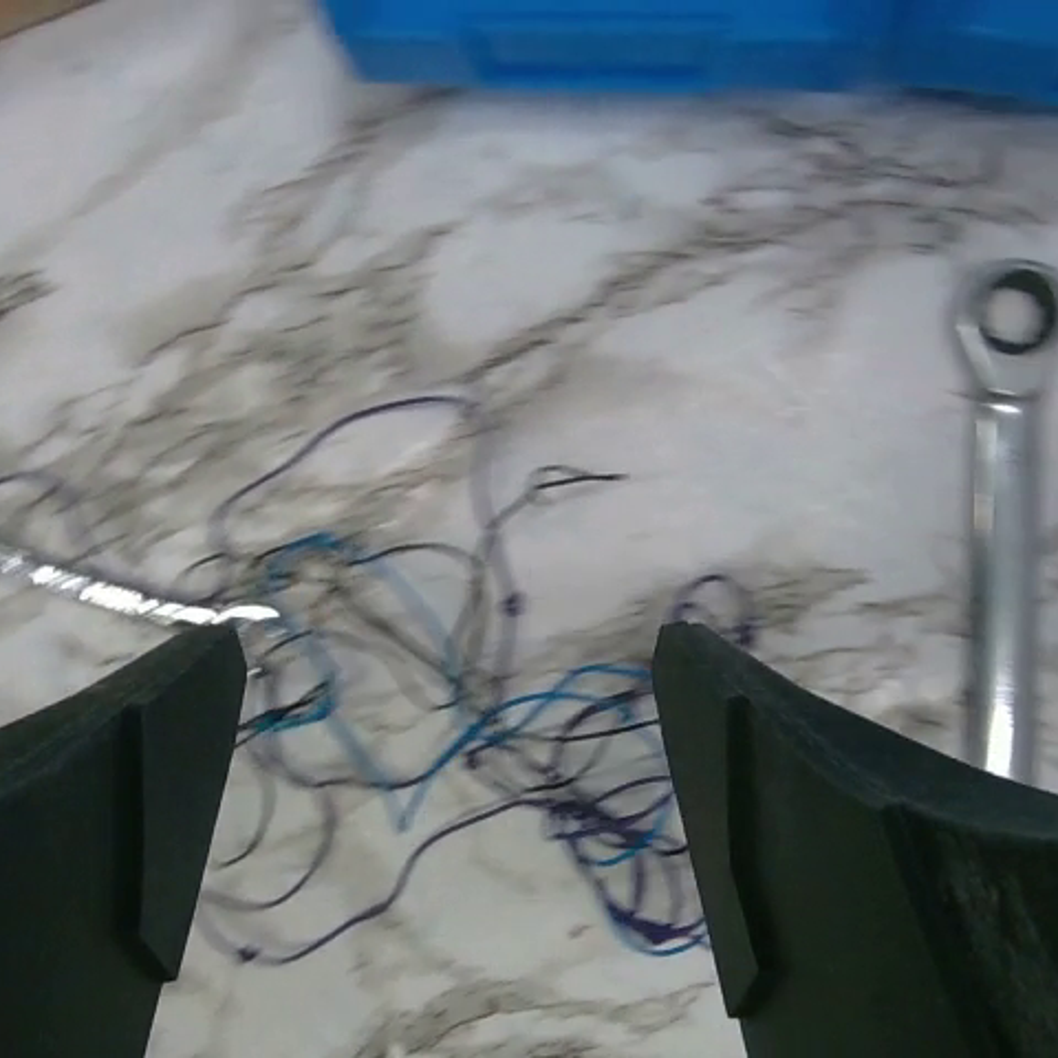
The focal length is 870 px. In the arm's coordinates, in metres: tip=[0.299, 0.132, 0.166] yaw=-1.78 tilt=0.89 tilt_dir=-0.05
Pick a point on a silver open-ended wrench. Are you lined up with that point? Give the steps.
Silver open-ended wrench: pixel (1008, 369)
Where the gripper would land if it went straight down: (547, 593)
Error right in the image ≈ 0.143 m
Error up in the image ≈ 0.069 m
Image right, in the arm's axes = (cos(yaw), sin(yaw)) = (cos(-1.78), sin(-1.78)) = (-0.208, -0.978)
Image up, in the arm's axes = (-sin(yaw), cos(yaw)) = (0.978, -0.208)
Move = error right × image right + error up × image up = 0.143 × (-0.208, -0.978) + 0.069 × (0.978, -0.208) = (0.038, -0.154) m
New position = tip + move = (0.299, 0.132) + (0.038, -0.154) = (0.337, -0.022) m
Length of the move = √(0.038² + (-0.154)²) = 0.159 m
Lined up (within 0.02 m)? 0.159 ≥ 0.02, so no
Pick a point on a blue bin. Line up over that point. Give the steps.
Blue bin: pixel (556, 45)
Where the gripper would land if it went straight down: (547, 593)
Error right in the image ≈ 0.010 m
Error up in the image ≈ 0.160 m
Image right, in the arm's axes = (cos(yaw), sin(yaw)) = (cos(-1.78), sin(-1.78)) = (-0.208, -0.978)
Image up, in the arm's axes = (-sin(yaw), cos(yaw)) = (0.978, -0.208)
Move = error right × image right + error up × image up = 0.010 × (-0.208, -0.978) + 0.160 × (0.978, -0.208) = (0.154, -0.043) m
New position = tip + move = (0.299, 0.132) + (0.154, -0.043) = (0.453, 0.089) m
Length of the move = √(0.154² + (-0.043)²) = 0.160 m
Already lined up (within 0.02 m)? 0.160 ≥ 0.02, so no
